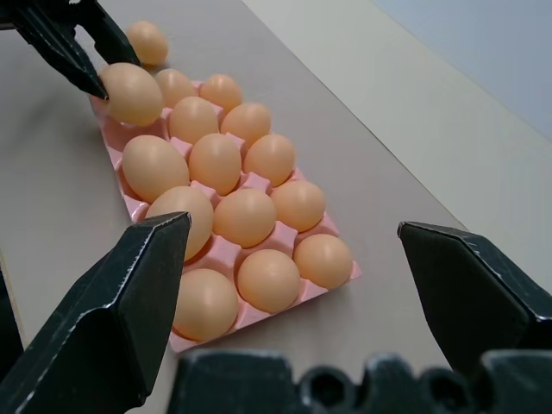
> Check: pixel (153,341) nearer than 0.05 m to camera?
No
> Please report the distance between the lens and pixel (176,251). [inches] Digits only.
3
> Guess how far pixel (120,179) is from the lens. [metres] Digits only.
0.23
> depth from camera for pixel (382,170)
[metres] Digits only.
0.37
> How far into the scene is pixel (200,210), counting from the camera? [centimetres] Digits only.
21
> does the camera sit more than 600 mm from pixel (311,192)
No
